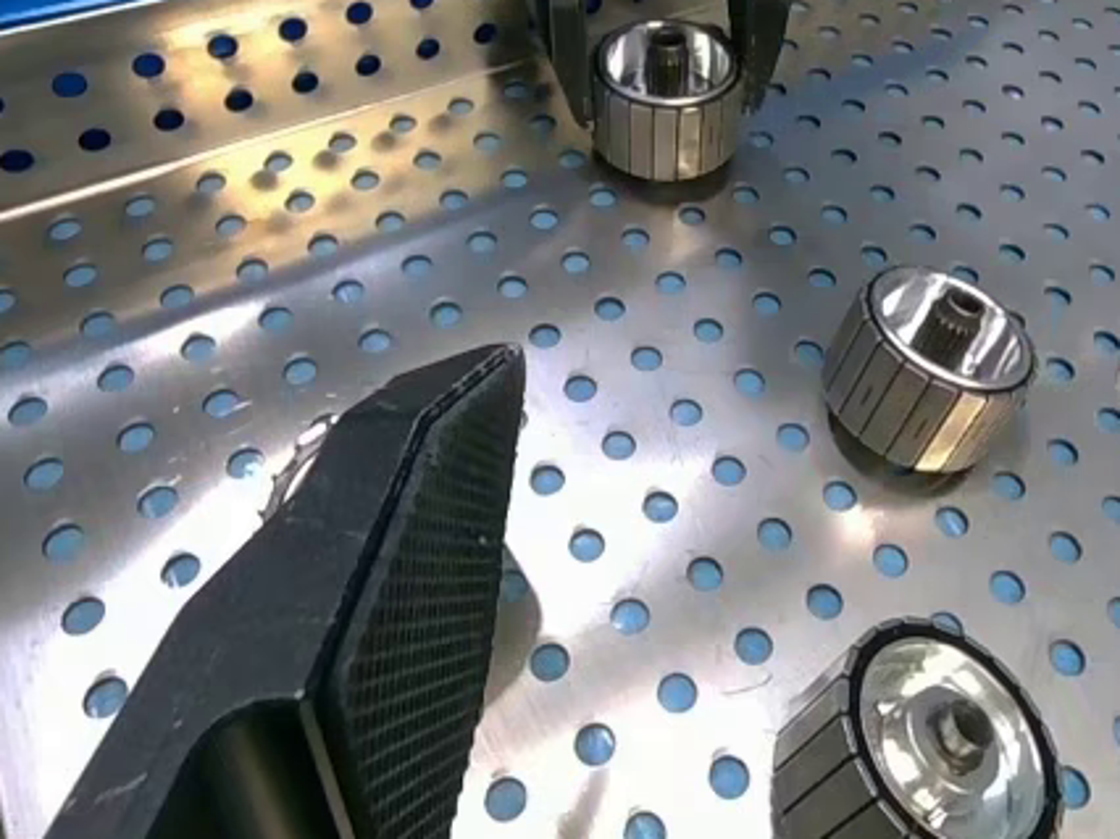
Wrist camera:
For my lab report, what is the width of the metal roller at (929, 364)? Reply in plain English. About 1.4 inches across.
